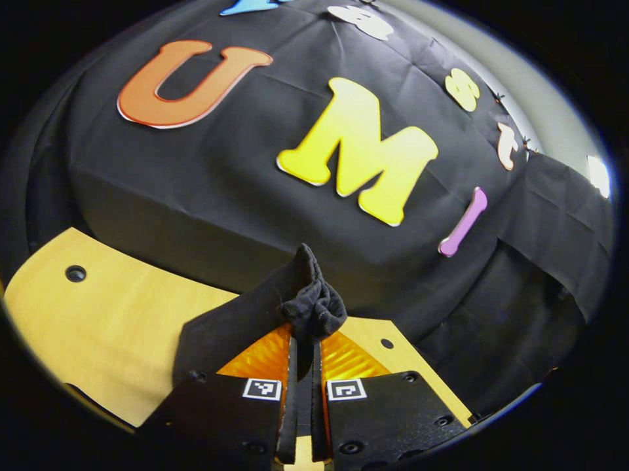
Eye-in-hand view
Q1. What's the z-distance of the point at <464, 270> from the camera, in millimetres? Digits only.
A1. 751

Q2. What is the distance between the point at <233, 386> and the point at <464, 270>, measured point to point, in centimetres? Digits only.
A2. 99.5

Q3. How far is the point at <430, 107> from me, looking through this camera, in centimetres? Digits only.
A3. 42.6

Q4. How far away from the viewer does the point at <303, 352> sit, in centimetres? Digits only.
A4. 10.6

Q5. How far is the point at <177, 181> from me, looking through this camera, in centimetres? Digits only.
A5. 33.6

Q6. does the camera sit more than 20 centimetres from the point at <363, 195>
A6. yes

